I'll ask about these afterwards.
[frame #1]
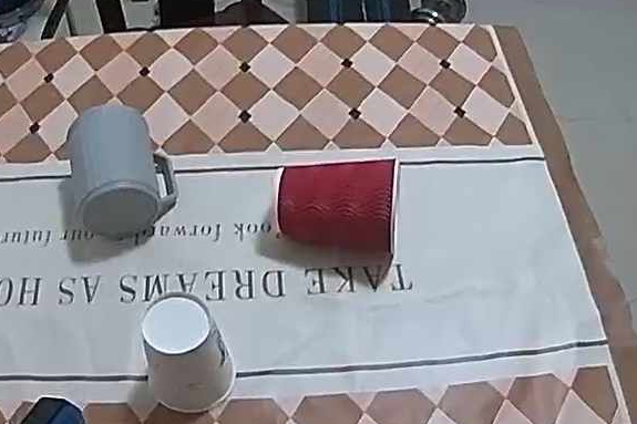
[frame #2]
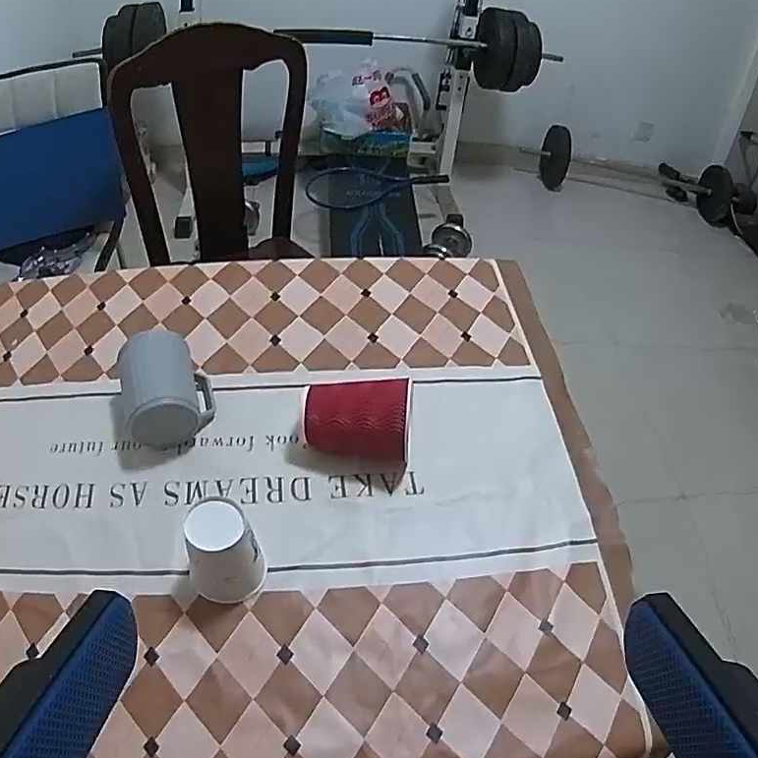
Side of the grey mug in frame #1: left.
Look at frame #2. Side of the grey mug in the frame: left.
